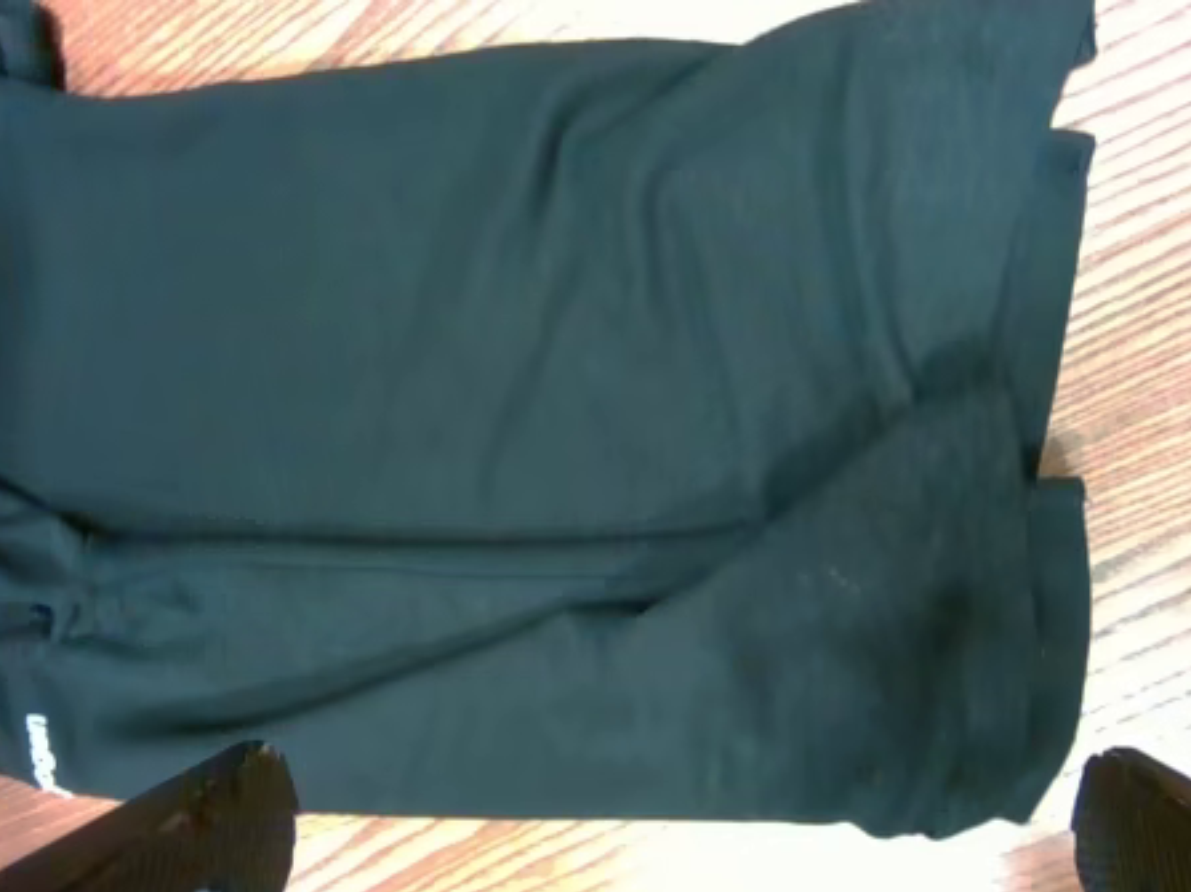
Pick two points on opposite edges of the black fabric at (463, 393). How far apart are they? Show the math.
Real size ≈ 29.4 cm
Endpoints: (463, 57), (463, 813)
Size in pixels = 813 - 57 = 756 px
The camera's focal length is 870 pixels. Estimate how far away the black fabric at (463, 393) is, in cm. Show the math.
Depth = focal length * real size / size in pixels = 870 * 29.4 / 756 = 33.8 cm
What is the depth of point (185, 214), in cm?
34.1
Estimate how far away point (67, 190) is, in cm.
35.1
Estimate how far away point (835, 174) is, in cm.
28.3
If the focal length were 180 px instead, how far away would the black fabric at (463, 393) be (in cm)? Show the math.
Depth = focal length * real size / size in pixels = 180 * 29.4 / 756 = 7.0 cm
